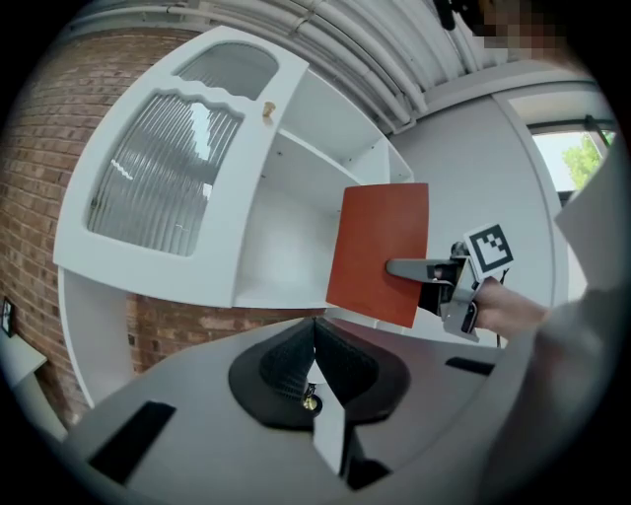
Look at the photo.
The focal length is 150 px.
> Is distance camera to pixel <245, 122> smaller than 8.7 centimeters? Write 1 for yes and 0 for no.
0
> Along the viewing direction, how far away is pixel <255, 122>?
About 19.3 centimeters from the camera.
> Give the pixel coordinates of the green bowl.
I can't find the green bowl in this picture.
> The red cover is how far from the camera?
About 24.9 centimeters.
